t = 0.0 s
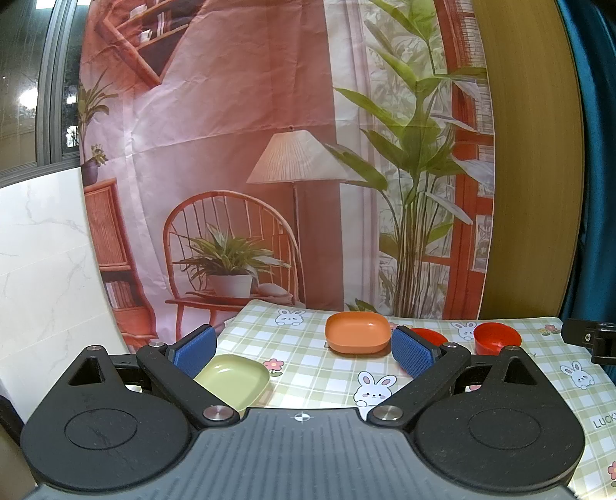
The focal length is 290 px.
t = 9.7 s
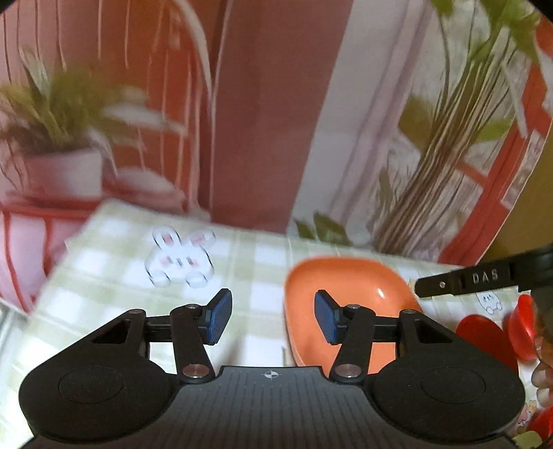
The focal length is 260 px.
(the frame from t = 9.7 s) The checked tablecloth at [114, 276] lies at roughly 224 mm from the camera.
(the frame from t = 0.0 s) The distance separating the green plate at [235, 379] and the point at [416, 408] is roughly 465 mm.
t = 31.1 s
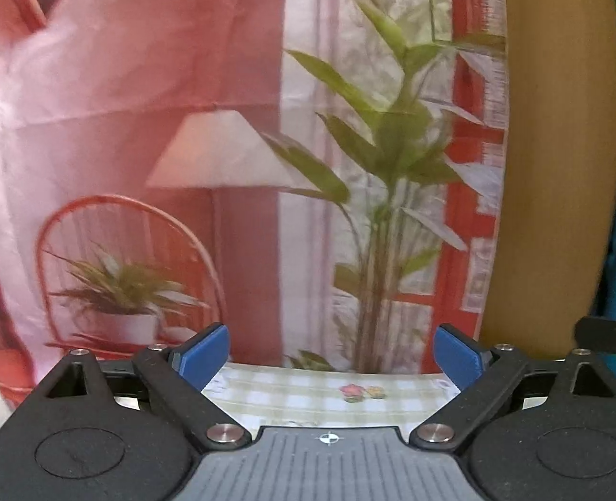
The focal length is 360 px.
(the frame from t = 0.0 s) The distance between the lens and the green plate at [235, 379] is 466 mm.
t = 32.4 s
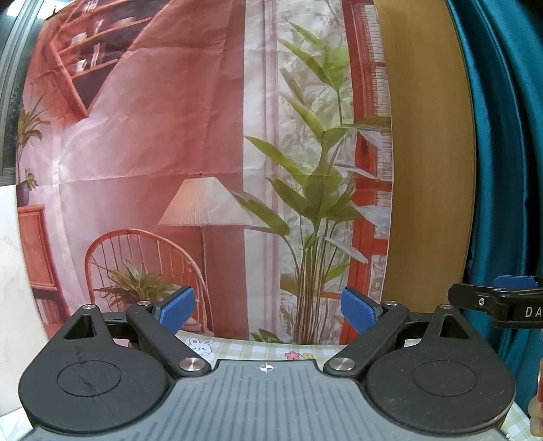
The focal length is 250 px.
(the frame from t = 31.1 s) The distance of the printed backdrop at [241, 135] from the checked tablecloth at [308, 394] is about 439 mm.
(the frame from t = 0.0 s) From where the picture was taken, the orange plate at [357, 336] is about 591 mm away.
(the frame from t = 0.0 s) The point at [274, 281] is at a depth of 746 mm.
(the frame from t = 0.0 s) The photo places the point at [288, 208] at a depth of 659 mm.
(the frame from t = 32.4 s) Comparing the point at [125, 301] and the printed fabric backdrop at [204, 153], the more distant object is the point at [125, 301].
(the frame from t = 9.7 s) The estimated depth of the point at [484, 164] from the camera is 249 mm.
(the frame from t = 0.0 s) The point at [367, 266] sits 669 mm from the camera.
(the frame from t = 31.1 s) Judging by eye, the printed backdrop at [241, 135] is 514 mm from the camera.
